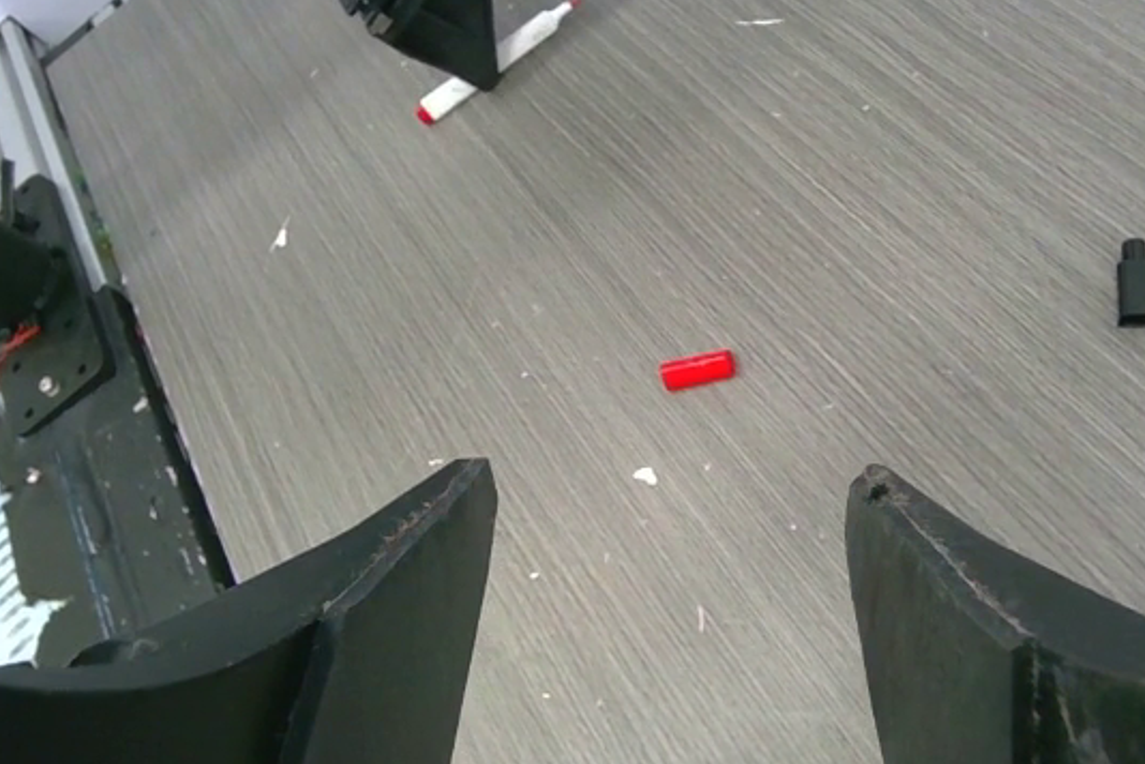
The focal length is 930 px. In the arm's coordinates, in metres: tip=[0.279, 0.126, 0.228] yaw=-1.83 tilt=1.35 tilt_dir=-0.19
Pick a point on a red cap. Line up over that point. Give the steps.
Red cap: pixel (697, 372)
Where the gripper would land: (845, 676)
Gap right in the image ~ -0.050 m
Gap up in the image ~ 0.127 m
Image right, in the arm's axes = (cos(yaw), sin(yaw)) = (cos(-1.83), sin(-1.83)) = (-0.256, -0.967)
Image up, in the arm's axes = (-sin(yaw), cos(yaw)) = (0.967, -0.256)
Move = gap right * image right + gap up * image up = -0.050 * (-0.256, -0.967) + 0.127 * (0.967, -0.256) = (0.136, 0.016) m
Target = tip + move = (0.279, 0.126) + (0.136, 0.016) = (0.415, 0.142) m
Length of the move = sqrt(0.136**2 + 0.016**2) = 0.137 m
Lined up before moving (within 0.02 m)? 0.137 >= 0.02, so no
